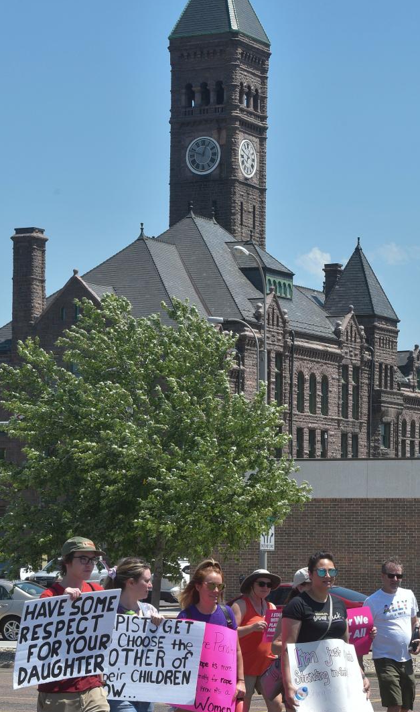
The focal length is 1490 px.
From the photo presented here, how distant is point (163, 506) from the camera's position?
26.3 metres

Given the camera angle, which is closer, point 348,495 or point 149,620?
point 149,620

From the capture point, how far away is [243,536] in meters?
27.4

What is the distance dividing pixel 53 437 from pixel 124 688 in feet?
59.0

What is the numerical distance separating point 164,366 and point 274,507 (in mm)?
3328

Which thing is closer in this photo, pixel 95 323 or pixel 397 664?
pixel 397 664

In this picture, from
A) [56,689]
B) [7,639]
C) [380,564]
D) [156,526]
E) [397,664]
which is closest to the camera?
[56,689]

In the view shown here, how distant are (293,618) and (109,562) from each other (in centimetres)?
2005

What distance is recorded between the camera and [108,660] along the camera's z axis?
980 cm

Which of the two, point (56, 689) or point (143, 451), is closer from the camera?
point (56, 689)

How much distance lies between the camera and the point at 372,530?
45.6 meters

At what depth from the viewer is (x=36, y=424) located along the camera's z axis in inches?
1087

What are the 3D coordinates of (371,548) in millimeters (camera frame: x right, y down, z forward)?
(4955, 5924, 45519)

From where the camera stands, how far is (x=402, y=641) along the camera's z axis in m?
13.7

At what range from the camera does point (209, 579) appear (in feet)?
32.9

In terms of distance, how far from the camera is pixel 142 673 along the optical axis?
32.6 feet

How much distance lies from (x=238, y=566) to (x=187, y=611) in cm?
3709

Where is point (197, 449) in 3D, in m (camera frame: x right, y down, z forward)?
(-0.23, 1.69, 26.94)

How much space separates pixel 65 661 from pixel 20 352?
1898 centimetres

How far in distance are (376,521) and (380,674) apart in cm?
3233

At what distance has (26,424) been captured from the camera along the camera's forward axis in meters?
27.6

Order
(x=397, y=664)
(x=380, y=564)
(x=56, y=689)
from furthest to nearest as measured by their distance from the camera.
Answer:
(x=380, y=564)
(x=397, y=664)
(x=56, y=689)

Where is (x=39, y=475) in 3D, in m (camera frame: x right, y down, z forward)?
(-3.12, 2.20, 27.21)
